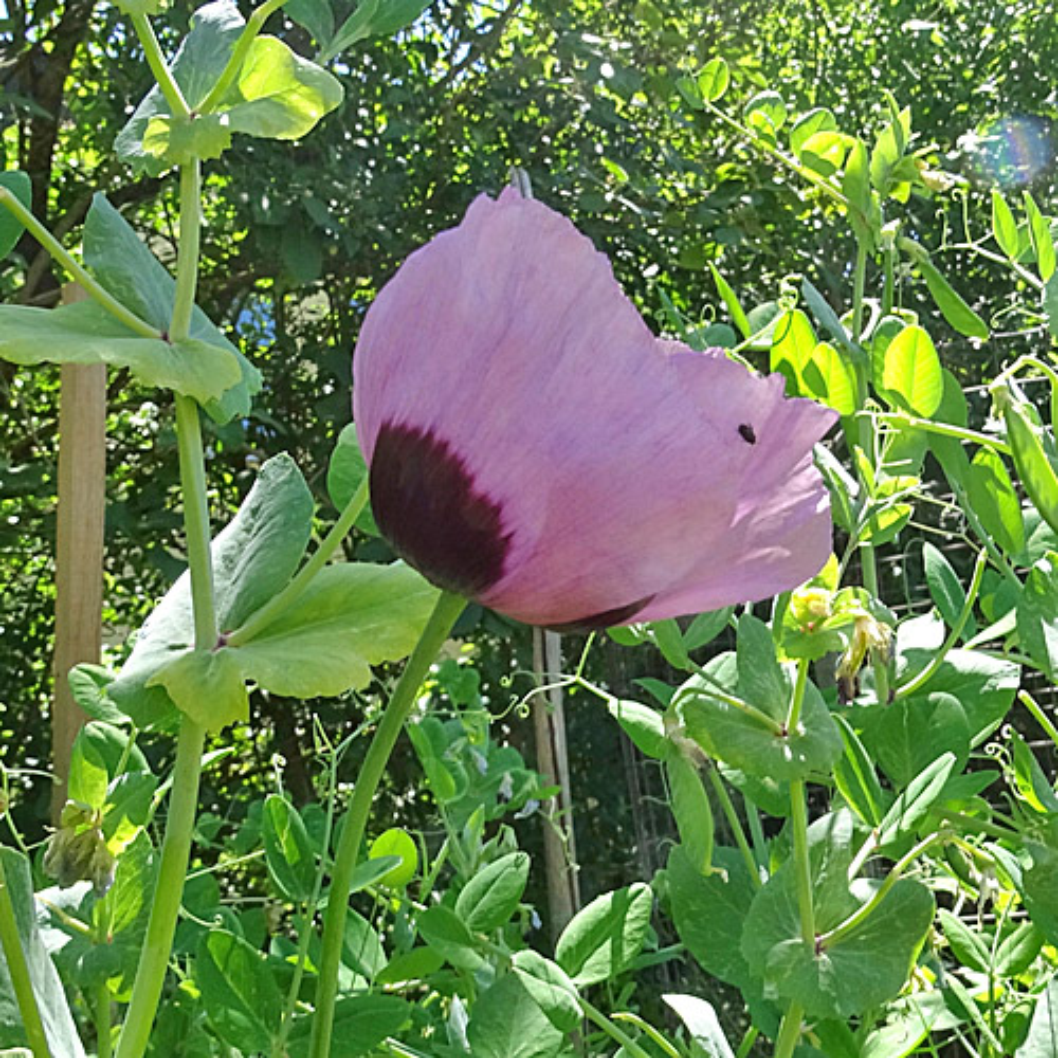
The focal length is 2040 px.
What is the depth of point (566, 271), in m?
0.440
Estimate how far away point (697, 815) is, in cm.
65.9
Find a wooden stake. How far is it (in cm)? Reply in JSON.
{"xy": [77, 546], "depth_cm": 149.0}
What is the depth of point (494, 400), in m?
0.444
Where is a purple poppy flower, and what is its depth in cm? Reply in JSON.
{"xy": [574, 439], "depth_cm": 44.0}
